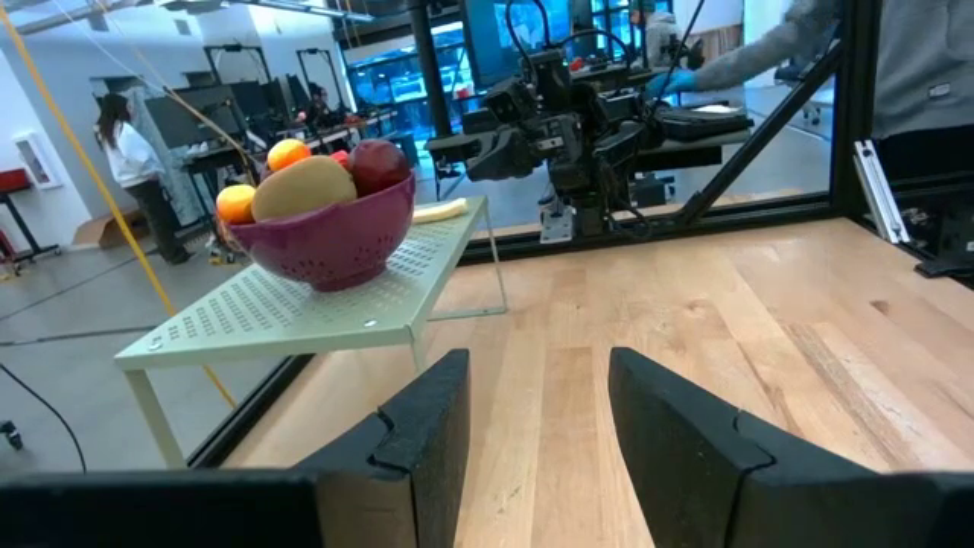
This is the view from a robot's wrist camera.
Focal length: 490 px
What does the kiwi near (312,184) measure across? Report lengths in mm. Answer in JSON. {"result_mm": 34}
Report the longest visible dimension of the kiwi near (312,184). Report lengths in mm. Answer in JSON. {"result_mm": 64}
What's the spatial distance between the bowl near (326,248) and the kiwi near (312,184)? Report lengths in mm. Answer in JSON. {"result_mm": 43}
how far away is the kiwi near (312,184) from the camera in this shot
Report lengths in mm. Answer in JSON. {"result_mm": 326}
